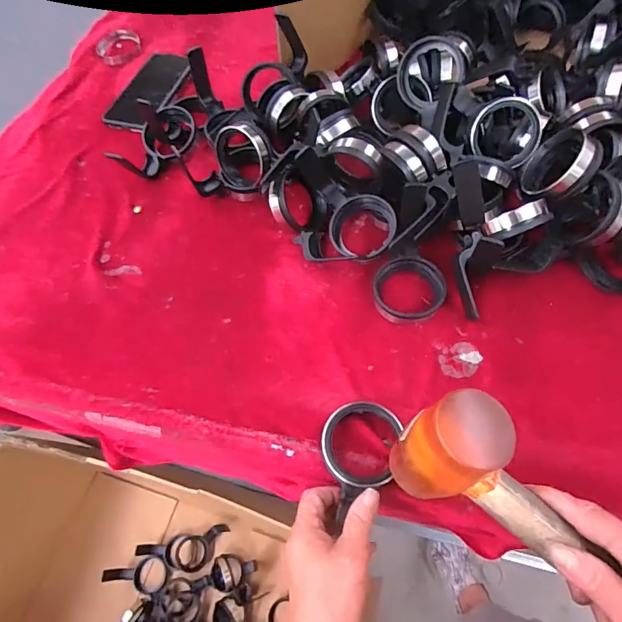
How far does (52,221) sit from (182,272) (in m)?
0.178

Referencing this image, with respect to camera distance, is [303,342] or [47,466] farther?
[47,466]

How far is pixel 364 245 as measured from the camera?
0.478m

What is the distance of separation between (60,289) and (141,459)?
22.3cm

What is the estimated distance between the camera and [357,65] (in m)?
0.570

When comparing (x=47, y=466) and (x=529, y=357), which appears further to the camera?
(x=47, y=466)

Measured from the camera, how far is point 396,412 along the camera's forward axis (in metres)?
0.382

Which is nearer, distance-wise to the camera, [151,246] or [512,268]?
[512,268]

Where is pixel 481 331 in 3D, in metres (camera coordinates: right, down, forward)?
(0.168, 0.020, 0.416)

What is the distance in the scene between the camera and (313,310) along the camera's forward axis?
1.435ft

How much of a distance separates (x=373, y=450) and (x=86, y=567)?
97.3cm

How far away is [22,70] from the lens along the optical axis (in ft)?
4.977

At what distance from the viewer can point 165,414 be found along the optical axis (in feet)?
1.285

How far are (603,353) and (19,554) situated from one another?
1090mm

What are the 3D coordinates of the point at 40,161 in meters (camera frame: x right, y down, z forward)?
(-0.358, -0.198, 0.557)

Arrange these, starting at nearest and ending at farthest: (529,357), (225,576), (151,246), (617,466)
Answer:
(617,466), (529,357), (151,246), (225,576)

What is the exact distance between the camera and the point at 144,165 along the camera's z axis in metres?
0.525

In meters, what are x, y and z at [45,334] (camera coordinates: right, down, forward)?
(-0.264, 0.023, 0.419)

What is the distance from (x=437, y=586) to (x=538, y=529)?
2.577 ft

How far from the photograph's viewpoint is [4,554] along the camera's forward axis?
2.724 ft

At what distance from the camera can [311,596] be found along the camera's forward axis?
0.952 feet

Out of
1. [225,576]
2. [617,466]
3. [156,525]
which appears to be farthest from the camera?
[156,525]

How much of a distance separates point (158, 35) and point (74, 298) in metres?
0.523
